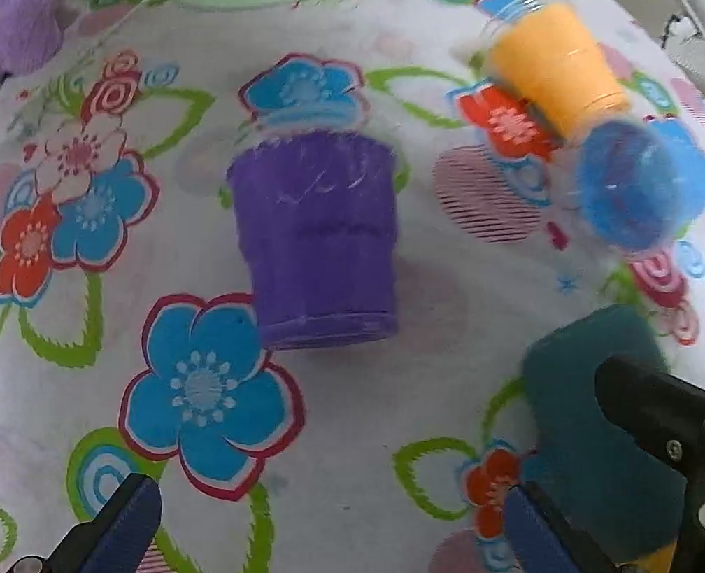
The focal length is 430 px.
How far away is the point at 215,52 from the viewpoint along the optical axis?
10.46 inches

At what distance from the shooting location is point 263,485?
16.8cm

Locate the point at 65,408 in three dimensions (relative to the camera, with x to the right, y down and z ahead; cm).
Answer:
(-14.5, 5.6, 17.5)

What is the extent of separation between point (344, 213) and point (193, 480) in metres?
0.131

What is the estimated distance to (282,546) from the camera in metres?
0.158

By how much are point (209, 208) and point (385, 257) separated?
11.0cm

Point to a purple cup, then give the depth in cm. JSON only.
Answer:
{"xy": [317, 247], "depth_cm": 14.5}

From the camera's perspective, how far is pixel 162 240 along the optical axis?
209 mm

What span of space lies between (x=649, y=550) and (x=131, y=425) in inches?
9.11

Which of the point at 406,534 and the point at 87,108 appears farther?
the point at 87,108

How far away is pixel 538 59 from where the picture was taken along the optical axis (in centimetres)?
21.3

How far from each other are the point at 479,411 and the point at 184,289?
5.96 inches

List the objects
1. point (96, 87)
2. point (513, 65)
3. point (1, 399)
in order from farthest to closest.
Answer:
point (96, 87) > point (513, 65) > point (1, 399)

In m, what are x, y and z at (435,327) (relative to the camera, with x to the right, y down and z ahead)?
(0.038, 0.018, 0.196)

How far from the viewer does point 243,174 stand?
15.5cm

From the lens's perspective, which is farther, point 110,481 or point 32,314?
point 32,314

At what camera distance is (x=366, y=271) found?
0.491ft

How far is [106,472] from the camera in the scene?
0.165 metres
